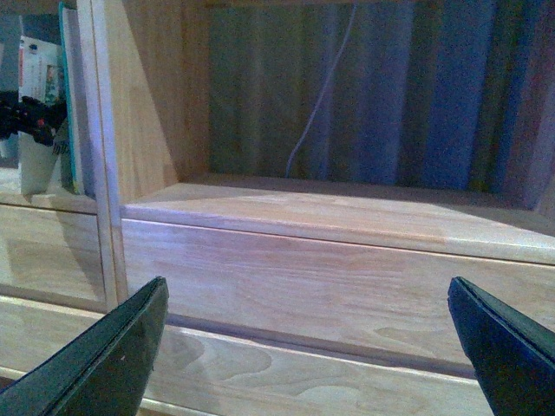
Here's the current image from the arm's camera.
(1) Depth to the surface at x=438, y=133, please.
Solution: 27.3 in.
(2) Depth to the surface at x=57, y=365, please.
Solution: 2.6 in.
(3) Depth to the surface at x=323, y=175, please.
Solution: 30.4 in.
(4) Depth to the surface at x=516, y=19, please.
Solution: 24.1 in.
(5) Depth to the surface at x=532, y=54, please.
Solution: 22.7 in.
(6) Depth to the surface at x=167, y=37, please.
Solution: 20.5 in.
